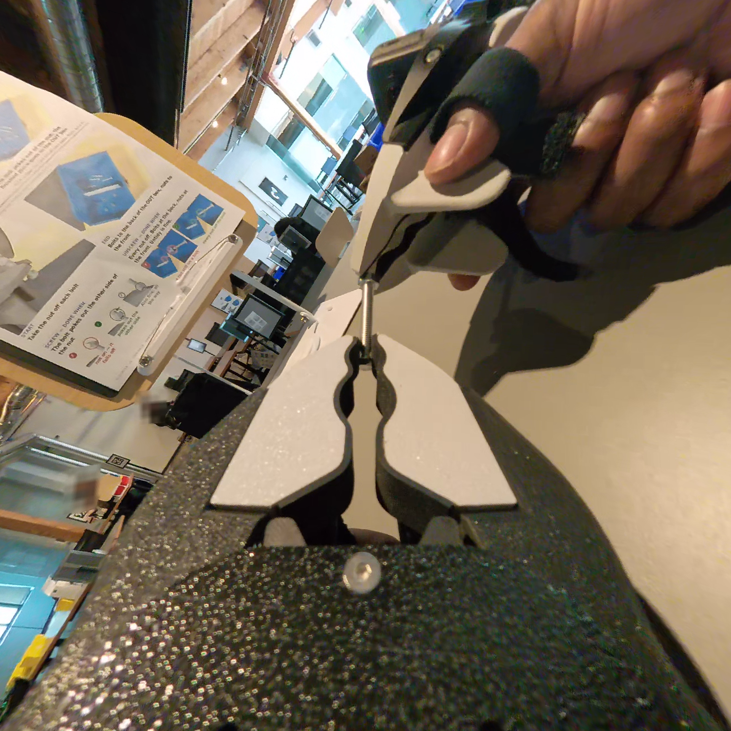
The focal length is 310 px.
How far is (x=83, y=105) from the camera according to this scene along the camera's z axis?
7.341 feet

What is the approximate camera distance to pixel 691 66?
10.4 cm

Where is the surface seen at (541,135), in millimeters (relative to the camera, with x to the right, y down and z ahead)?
(65, -85, 114)

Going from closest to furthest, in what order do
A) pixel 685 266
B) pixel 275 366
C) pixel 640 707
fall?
pixel 640 707
pixel 685 266
pixel 275 366

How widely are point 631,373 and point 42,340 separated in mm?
508

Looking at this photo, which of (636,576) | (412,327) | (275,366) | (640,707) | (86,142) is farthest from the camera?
(275,366)

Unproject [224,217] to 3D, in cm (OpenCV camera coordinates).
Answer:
(-19.3, -20.2, 42.1)

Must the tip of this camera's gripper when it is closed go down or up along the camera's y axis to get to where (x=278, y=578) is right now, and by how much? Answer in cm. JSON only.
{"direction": "down", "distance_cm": 4.4}

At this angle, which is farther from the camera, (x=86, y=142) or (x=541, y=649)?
(x=86, y=142)

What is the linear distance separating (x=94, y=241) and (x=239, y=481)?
45.0cm

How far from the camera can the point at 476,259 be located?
0.15m

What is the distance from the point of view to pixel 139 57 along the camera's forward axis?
2.53m

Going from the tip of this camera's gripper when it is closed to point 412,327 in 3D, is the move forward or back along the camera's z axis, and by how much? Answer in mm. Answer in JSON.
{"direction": "forward", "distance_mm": 127}

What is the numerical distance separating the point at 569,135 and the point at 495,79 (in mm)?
33

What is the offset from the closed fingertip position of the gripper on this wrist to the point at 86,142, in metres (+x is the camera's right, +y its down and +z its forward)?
(-0.342, -0.264, 0.232)

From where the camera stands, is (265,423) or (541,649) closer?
(541,649)

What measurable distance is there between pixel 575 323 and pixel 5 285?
52.9cm

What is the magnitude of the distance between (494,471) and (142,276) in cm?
45.3

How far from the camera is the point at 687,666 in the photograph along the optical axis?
0.08m

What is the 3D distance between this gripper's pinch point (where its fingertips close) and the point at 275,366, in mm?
465

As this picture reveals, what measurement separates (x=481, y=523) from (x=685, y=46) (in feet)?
0.56

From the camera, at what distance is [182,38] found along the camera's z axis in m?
2.78

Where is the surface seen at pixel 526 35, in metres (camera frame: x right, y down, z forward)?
(0.058, -0.118, 0.110)

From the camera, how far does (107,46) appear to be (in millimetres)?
2413

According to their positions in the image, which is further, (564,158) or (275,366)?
(275,366)

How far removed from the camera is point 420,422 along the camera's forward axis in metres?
0.09

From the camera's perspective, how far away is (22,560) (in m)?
4.87
